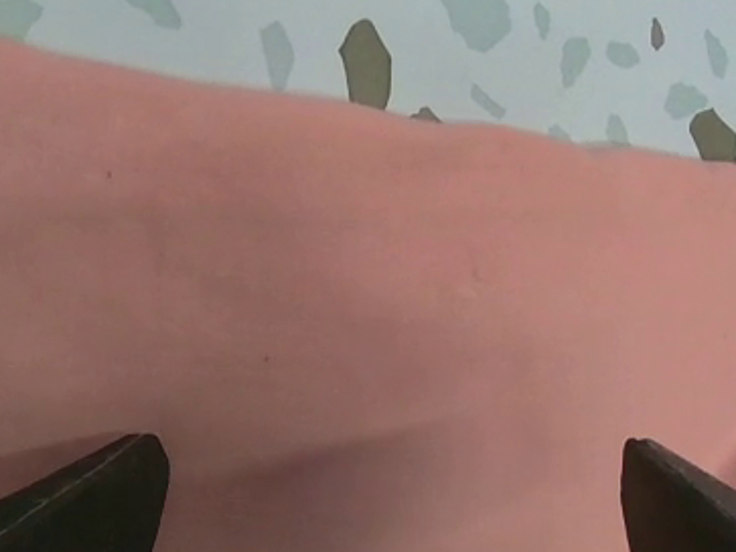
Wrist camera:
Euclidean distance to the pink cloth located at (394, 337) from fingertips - 36 millimeters
